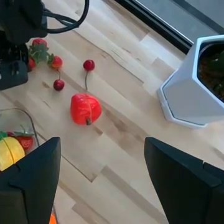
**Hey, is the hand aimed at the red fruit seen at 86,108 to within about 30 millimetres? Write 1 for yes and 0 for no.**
0

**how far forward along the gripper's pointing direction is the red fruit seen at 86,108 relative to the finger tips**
About 0.25 metres.

